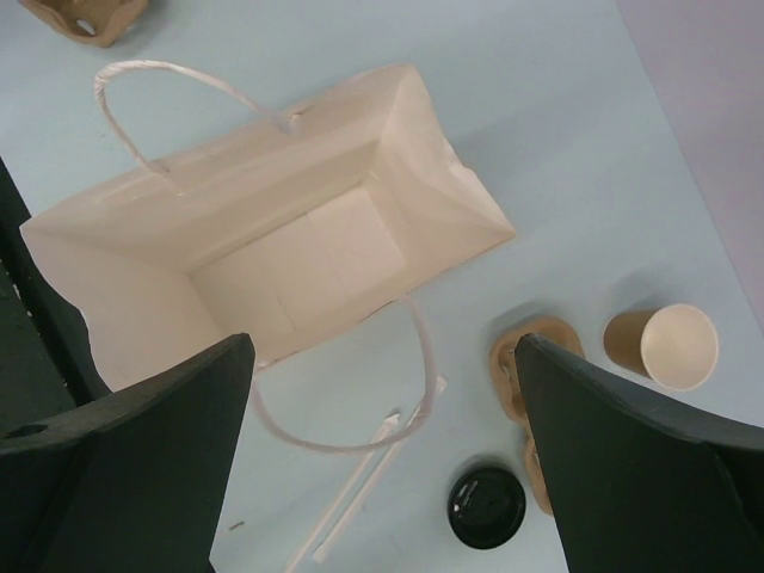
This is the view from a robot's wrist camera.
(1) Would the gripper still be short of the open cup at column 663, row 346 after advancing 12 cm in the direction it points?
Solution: yes
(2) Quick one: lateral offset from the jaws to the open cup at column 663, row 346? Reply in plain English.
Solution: About 28.4 cm to the right.
